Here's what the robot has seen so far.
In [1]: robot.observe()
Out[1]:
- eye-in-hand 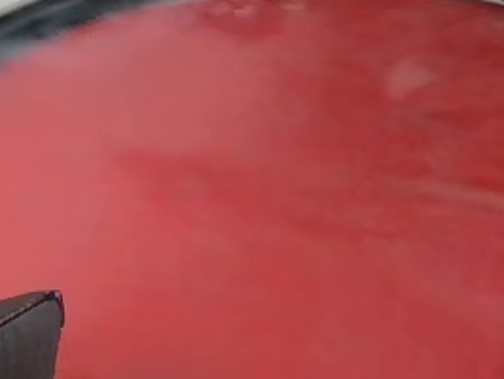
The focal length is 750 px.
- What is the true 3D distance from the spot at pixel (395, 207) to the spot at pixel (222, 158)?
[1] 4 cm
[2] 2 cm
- 1
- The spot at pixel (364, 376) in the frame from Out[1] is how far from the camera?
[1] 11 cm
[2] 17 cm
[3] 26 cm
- 1
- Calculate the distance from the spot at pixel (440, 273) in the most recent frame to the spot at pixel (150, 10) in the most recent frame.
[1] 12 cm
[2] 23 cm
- 1
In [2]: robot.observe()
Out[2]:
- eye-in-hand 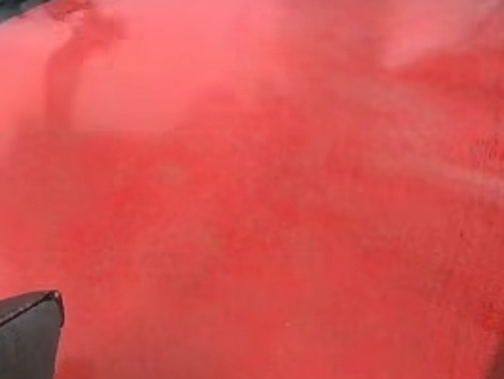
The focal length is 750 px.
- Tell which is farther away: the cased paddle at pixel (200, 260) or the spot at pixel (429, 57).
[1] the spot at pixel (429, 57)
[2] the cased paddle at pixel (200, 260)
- 1
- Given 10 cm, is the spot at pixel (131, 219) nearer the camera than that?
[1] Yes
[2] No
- 2
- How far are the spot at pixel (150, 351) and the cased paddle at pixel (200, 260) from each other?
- 2 cm.
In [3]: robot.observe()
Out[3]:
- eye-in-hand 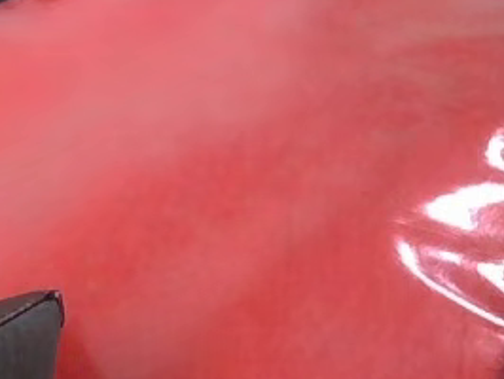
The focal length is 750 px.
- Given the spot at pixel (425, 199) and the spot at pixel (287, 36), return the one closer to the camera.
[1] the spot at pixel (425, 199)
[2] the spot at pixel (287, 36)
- 1
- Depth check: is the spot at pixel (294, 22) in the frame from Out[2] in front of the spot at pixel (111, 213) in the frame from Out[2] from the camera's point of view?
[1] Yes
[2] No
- 2
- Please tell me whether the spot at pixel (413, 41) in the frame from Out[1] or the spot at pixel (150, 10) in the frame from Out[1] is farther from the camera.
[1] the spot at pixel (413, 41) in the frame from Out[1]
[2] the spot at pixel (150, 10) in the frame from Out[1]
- 2
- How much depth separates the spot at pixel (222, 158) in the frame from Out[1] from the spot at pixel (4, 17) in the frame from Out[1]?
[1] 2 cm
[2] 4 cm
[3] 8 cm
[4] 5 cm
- 4
